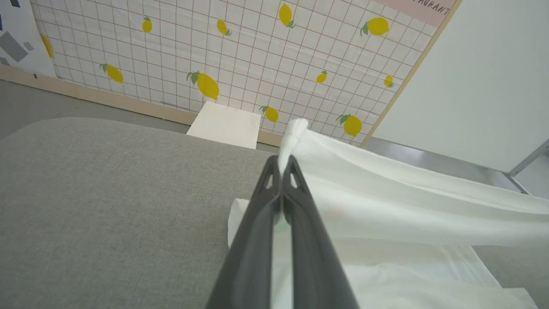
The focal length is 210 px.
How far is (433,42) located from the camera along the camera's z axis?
671 mm

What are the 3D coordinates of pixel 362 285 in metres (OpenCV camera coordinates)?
(0.093, 0.145, 0.216)

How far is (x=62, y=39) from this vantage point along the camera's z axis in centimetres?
69.4

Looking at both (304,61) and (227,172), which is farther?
(304,61)

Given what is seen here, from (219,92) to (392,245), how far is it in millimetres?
734

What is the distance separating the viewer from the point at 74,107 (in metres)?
0.822

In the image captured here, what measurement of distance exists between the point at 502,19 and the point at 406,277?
44.93 inches

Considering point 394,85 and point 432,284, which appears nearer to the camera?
point 432,284

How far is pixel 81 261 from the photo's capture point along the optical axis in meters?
0.173

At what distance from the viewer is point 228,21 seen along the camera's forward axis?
65.5cm

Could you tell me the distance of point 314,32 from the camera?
67.0cm

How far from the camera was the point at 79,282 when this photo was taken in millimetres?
161

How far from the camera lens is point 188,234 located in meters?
0.216

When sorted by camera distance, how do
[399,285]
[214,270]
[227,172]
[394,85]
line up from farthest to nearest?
[394,85], [227,172], [399,285], [214,270]

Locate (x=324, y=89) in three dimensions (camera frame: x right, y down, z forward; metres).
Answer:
(0.191, -0.215, 0.792)

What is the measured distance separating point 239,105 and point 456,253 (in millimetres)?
754

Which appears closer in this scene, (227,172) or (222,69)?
(227,172)

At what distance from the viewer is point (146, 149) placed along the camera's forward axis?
29.7 cm

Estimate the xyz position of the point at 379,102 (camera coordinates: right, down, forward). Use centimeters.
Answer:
(41.5, -17.3, 81.6)

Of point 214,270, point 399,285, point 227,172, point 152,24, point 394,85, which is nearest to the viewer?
point 214,270

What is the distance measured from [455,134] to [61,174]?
1544 mm

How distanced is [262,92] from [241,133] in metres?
0.187

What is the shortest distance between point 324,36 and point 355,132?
41.8cm
